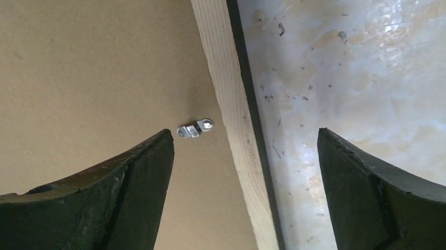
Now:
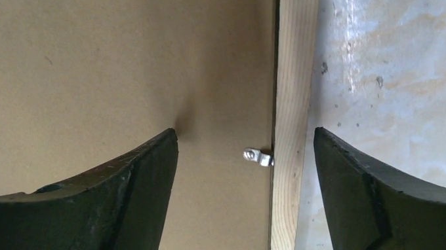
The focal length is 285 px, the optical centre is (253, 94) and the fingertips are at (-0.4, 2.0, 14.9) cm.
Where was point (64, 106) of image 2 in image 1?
[42, 95]
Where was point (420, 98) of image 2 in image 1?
[392, 50]
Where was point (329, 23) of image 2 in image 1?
out of view
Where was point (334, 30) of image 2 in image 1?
out of view
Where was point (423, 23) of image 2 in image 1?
out of view
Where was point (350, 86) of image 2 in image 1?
[312, 45]
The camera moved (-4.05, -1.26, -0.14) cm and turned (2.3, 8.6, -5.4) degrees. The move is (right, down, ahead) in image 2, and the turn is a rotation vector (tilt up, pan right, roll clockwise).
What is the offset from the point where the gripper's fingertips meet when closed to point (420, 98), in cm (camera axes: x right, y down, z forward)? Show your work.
Match in image 1: (392, 50)
Lens distortion: small
Without the rotation = (392, 50) rotated by (-2.3, -8.6, 5.4) degrees = (345, 74)
Parallax in x = 345 - 420 = -75 px
Pixels from centre = 345 - 253 = 92 px
Depth = (focal length * move right - pixels from centre * move ahead) / parallax = (285 * (-4.05) - 92 * (-0.14)) / (-75) = (-1154.25 - (-12.88)) / (-75) = -1141.37 / (-75) = 15.2 cm
Right of the camera = (x - centre x) * depth / focal length = (420 - 253) * 15.2 / 285 = 8.9 cm
Down from the camera = (y - centre y) * depth / focal length = (98 - 94) * 15.2 / 285 = 0.2 cm
From the fingertips = (right, down, depth) - fingertips = (8.9, 0.2, 15.2) - (-0.4, 2.0, 14.9) = (9.3, -1.8, 0.3) cm
Between the fingers? no
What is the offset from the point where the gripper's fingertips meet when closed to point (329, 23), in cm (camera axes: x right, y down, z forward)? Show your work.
Match in image 1: out of view, so can't triangulate
Depth by eye ~ 13.3 cm
Right of the camera = (x - centre x) * depth / focal length = (329 - 253) * 13.3 / 285 = 3.5 cm
Down from the camera = (y - centre y) * depth / focal length = (23 - 94) * 13.3 / 285 = -3.3 cm
From the fingertips = (right, down, depth) - fingertips = (3.5, -3.3, 13.3) - (-0.4, 2.0, 14.9) = (3.9, -5.3, -1.6) cm
Between the fingers? no
